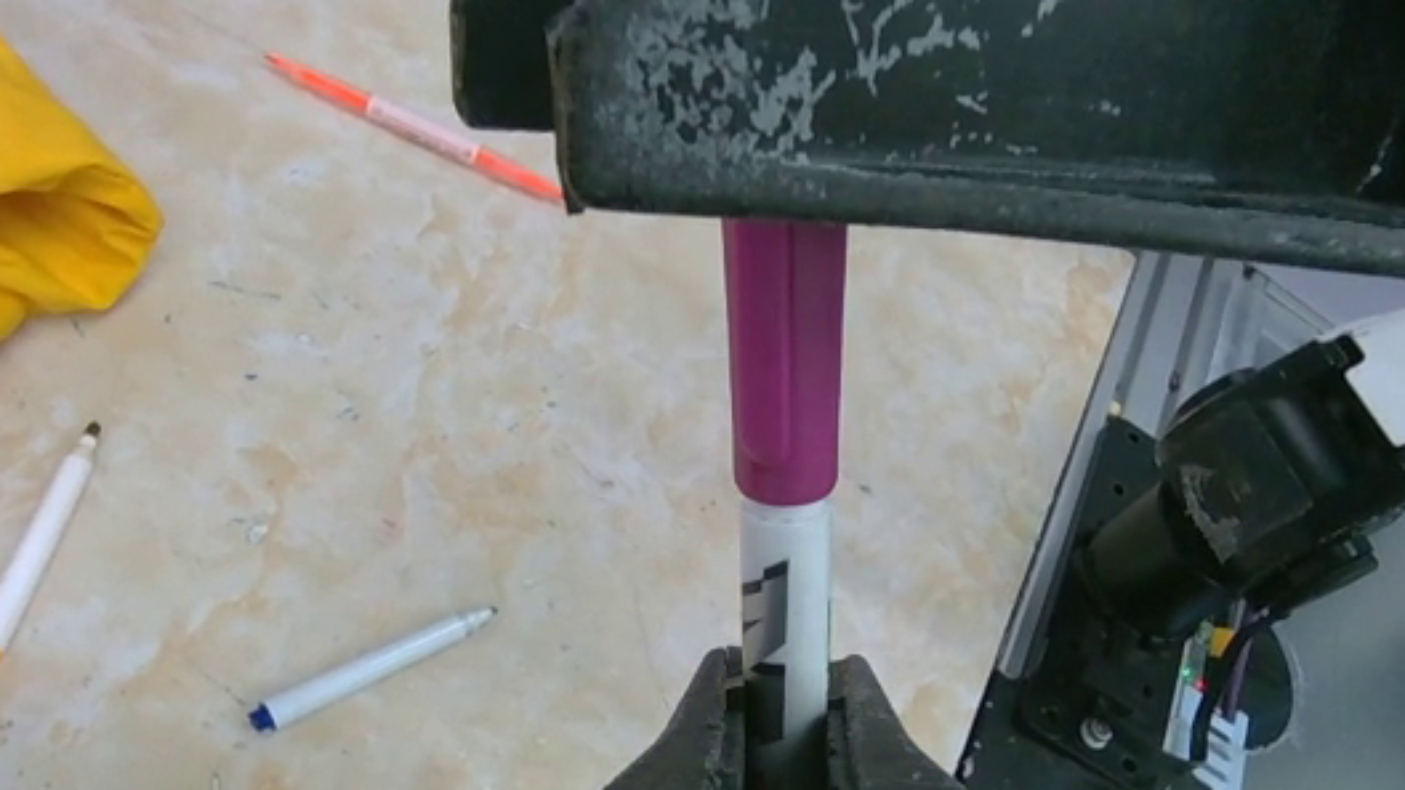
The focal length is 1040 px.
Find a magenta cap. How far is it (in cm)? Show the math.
Location: (783, 262)
Edges: (730, 363), (839, 363)
Size in pixels = 839 - 730 = 109 px
Actual size ≈ 1.0 cm
Depth = focal length · actual size / size in pixels = 1040 · 1.0 / 109 = 9.5 cm
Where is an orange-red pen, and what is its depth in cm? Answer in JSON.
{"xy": [397, 121], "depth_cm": 44.6}
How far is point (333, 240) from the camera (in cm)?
41.2
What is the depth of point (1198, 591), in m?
0.44
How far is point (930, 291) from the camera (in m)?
0.55
